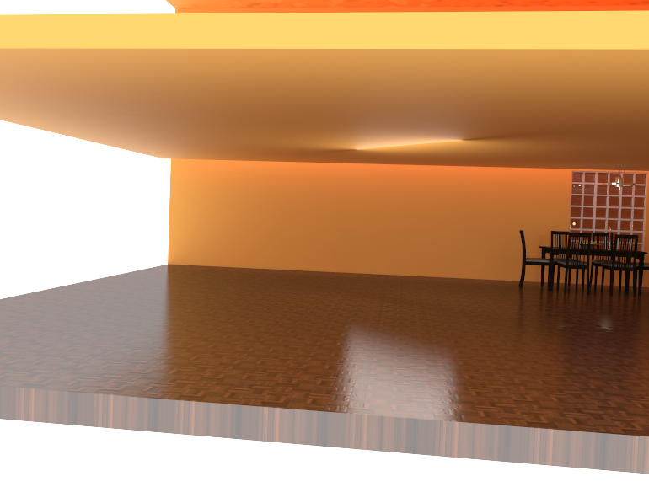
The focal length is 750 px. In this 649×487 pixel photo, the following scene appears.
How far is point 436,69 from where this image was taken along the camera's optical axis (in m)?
3.94

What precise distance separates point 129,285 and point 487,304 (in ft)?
13.6

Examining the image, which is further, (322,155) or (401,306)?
(322,155)

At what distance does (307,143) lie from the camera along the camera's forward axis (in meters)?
8.39

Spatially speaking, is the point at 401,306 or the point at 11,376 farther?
the point at 401,306

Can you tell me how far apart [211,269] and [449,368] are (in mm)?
7346

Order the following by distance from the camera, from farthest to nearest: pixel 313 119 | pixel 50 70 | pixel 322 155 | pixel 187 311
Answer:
1. pixel 322 155
2. pixel 187 311
3. pixel 313 119
4. pixel 50 70

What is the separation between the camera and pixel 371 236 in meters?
11.9

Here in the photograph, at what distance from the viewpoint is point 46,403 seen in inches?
146

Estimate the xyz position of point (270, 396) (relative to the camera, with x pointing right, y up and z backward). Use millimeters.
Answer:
(-278, -780, -3807)

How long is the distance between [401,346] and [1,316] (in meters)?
3.26

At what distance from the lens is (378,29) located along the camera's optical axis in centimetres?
348

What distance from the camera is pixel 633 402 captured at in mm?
4069

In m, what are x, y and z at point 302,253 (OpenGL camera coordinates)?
(-0.36, -0.16, -12.03)

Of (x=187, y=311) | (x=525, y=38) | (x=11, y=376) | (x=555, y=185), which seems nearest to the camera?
(x=525, y=38)

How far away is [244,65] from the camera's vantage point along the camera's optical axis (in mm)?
3952

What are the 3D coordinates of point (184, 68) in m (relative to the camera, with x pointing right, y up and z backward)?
(-0.78, 0.97, -4.09)

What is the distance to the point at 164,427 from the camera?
3.65 metres

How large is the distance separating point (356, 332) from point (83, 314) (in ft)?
7.69

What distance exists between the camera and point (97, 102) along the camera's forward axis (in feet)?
18.1

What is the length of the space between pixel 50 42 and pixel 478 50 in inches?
81.7

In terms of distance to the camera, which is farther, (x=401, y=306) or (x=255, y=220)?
(x=255, y=220)

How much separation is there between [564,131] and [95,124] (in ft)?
14.0
